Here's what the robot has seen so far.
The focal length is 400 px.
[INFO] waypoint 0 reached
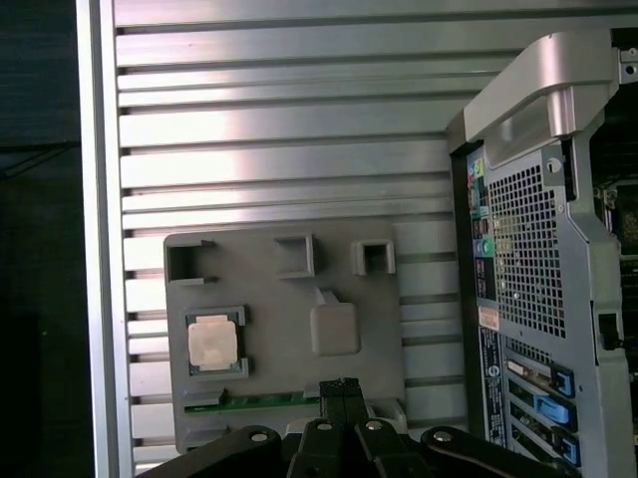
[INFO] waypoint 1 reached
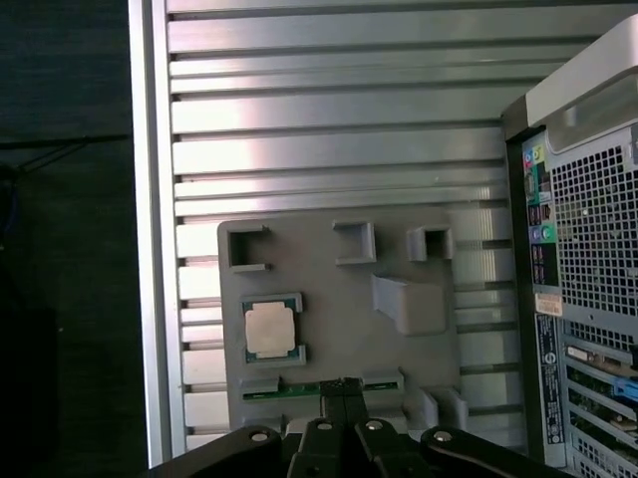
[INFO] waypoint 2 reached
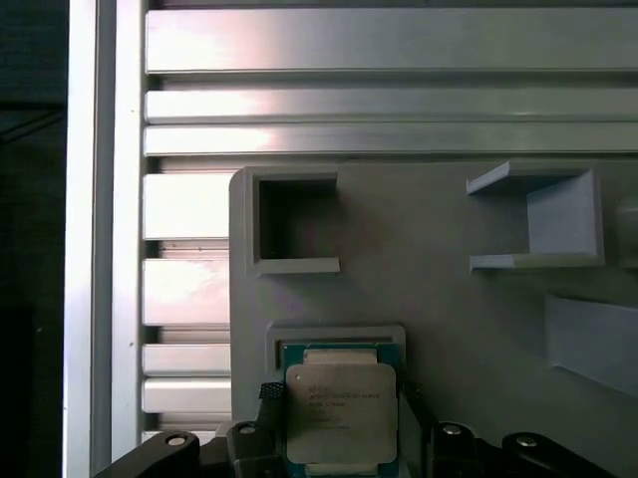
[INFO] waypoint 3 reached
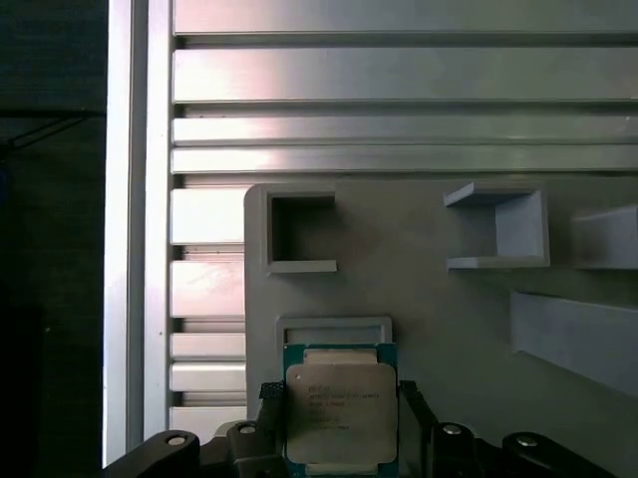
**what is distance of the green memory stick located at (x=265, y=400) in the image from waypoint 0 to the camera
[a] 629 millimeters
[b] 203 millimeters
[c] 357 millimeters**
[c] 357 millimeters

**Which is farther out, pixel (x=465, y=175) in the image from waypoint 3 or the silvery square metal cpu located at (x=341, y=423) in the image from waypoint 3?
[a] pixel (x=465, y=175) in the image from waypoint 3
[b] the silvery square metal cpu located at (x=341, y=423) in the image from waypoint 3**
[a] pixel (x=465, y=175) in the image from waypoint 3

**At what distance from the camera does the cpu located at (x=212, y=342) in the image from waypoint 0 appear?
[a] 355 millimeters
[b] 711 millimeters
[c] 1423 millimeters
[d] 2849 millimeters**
[a] 355 millimeters

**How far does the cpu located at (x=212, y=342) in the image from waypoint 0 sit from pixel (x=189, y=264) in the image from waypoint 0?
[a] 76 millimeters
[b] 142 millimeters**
[a] 76 millimeters

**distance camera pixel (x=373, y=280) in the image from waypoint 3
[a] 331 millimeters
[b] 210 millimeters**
[b] 210 millimeters

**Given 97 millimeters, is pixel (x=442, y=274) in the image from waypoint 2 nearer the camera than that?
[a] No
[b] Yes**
[a] No

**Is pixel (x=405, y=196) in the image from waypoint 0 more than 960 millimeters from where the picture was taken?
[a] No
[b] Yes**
[a] No

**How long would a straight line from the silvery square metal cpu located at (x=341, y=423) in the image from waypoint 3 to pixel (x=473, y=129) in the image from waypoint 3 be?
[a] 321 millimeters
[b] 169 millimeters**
[b] 169 millimeters

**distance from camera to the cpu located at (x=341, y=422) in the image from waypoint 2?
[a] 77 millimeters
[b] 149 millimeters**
[b] 149 millimeters

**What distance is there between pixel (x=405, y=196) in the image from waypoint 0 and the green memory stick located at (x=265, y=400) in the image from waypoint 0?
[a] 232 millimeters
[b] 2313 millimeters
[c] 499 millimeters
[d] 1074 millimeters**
[a] 232 millimeters

